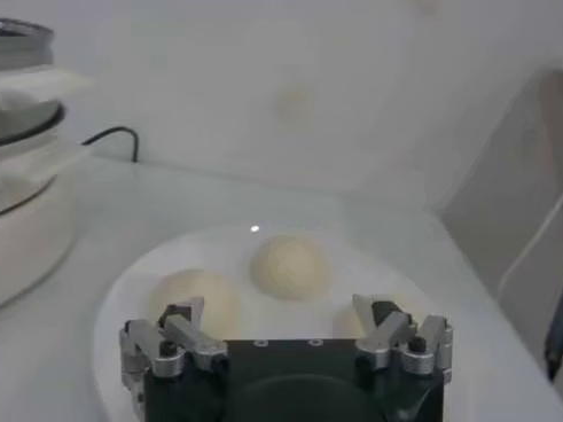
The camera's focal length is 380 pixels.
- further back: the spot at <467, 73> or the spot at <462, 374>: spot at <467, 73>
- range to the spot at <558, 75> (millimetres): 552
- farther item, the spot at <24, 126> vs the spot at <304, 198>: spot at <304, 198>
